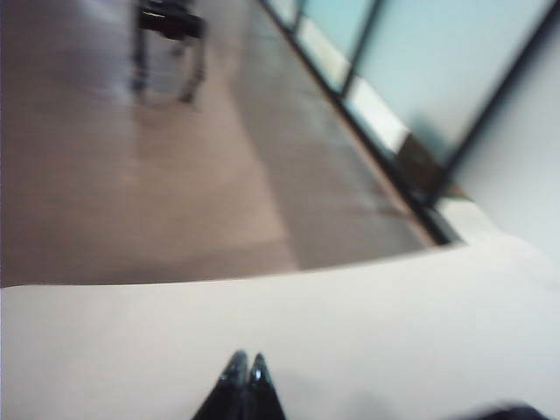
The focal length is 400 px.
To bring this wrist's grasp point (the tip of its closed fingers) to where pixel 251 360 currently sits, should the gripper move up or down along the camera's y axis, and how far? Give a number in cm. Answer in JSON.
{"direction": "down", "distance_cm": 9.8}

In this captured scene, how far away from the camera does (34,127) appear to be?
5.781 feet

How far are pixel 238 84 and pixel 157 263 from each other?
1.612 metres

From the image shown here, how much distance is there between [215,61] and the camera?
2.800 metres

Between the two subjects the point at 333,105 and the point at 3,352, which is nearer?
the point at 3,352

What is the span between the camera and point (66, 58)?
230.8 cm

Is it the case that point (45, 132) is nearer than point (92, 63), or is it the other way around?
point (45, 132)

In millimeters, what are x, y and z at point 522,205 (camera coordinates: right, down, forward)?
(859, -22, 1458)

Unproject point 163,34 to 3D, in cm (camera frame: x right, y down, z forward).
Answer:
(-62.9, -89.5, 202.2)

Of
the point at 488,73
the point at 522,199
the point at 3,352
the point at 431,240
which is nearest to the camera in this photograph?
the point at 3,352

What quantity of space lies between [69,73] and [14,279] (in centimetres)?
141.6

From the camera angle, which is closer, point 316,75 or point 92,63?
point 92,63

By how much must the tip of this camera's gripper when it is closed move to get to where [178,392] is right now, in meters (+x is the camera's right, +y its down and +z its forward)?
(-0.079, 0.110, 0.232)

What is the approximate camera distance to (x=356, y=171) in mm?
2173

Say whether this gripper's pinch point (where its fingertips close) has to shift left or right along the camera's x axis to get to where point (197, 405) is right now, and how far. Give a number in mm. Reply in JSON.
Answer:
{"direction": "left", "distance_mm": 63}

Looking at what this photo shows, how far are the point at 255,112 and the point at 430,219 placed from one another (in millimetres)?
1185

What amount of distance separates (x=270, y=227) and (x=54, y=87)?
137.8 cm

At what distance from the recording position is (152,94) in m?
2.246

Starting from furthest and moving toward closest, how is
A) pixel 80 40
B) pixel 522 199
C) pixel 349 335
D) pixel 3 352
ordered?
pixel 80 40 → pixel 522 199 → pixel 349 335 → pixel 3 352

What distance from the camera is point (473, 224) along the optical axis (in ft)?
6.130

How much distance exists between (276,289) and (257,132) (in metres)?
1.871

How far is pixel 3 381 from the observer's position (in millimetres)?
296

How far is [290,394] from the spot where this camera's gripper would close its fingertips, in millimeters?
283

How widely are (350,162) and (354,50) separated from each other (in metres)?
0.856

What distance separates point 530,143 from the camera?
143.3 cm

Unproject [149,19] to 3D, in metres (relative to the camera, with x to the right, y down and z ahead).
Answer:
(-0.681, -0.944, 1.968)

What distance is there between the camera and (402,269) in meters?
0.509
